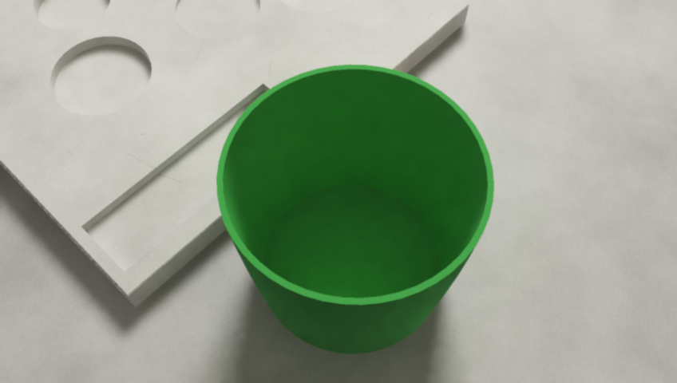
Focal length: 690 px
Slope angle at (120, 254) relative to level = 0°
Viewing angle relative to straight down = 29°
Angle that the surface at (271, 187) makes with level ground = 84°
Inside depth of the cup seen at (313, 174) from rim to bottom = 7.5 centimetres
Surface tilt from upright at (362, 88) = 3°
